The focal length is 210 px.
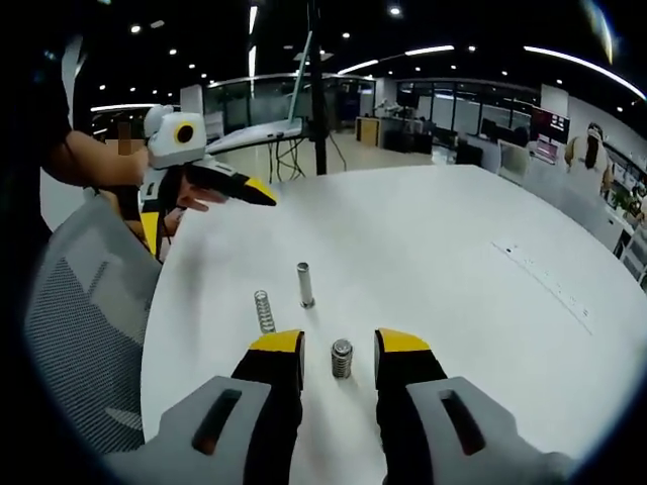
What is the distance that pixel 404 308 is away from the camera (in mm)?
225

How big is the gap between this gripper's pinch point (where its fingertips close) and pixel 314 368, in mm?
75

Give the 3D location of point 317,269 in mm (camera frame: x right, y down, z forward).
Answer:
(-19, 41, 287)

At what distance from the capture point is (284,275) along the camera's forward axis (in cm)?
27.6

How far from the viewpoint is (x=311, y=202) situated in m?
0.467

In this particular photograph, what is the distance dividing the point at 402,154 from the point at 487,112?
8.628ft

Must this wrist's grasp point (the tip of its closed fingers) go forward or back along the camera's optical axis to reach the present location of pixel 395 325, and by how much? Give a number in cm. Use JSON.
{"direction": "forward", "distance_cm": 8.2}

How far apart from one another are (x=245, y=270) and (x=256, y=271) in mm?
17

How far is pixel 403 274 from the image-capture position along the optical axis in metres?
0.273

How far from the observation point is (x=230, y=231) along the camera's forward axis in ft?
1.219

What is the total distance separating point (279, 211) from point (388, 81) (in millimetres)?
6808

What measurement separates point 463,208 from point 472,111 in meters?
5.654

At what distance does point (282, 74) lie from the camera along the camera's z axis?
4.327 meters

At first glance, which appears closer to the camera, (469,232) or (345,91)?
(469,232)

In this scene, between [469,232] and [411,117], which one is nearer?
[469,232]

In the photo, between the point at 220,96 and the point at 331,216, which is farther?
the point at 220,96

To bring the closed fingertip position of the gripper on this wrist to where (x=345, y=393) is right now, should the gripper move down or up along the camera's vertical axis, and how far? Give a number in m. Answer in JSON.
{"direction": "down", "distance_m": 0.071}

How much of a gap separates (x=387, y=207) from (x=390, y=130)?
4.990m

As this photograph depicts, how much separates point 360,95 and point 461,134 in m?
3.057

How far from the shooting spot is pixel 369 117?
464.5 cm

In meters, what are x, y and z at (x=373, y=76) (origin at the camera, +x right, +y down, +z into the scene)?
(1.227, -4.824, 4.930)

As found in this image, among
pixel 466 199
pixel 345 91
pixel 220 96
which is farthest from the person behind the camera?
pixel 345 91

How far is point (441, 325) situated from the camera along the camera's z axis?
7.90 inches

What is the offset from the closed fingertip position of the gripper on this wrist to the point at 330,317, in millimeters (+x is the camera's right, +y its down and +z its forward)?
(-6, 23, 94)

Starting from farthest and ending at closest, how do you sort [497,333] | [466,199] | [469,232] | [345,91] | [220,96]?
[345,91] → [220,96] → [466,199] → [469,232] → [497,333]

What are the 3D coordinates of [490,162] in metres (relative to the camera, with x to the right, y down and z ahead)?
(3.296, -1.592, 3.342)

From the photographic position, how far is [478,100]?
11.702 ft
